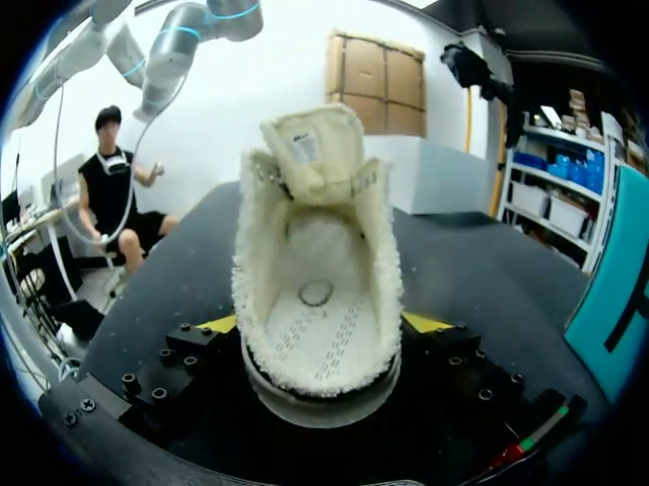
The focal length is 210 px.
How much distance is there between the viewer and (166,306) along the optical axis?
0.125m

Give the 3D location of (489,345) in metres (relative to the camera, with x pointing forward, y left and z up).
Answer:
(0.101, -0.112, -0.073)

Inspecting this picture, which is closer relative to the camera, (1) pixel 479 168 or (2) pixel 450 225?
(2) pixel 450 225

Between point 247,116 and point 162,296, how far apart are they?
1.483 m

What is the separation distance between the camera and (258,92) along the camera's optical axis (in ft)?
3.888

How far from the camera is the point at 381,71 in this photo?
3.936ft

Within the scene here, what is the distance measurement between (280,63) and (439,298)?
1678mm

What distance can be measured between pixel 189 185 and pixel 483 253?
5.558 feet

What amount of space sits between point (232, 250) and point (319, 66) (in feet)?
5.288

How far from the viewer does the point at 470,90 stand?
3.177ft

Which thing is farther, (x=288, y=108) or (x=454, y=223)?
(x=288, y=108)

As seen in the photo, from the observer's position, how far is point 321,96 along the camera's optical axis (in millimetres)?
1299

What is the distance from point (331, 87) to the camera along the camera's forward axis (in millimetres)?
1217

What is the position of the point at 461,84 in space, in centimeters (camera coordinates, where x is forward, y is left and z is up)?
(93.3, -91.2, 104.1)

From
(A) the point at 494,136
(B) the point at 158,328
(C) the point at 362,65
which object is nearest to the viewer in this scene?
(B) the point at 158,328

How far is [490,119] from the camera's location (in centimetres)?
135.5

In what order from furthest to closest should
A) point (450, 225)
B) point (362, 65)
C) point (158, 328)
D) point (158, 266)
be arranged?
1. point (362, 65)
2. point (450, 225)
3. point (158, 266)
4. point (158, 328)

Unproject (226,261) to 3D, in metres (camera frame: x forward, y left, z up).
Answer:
(0.192, 0.096, -0.021)

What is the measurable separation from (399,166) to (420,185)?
0.190 ft

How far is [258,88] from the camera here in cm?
117.1

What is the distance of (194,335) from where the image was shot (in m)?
0.069

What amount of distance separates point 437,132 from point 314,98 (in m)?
1.114

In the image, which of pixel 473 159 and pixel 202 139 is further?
pixel 202 139
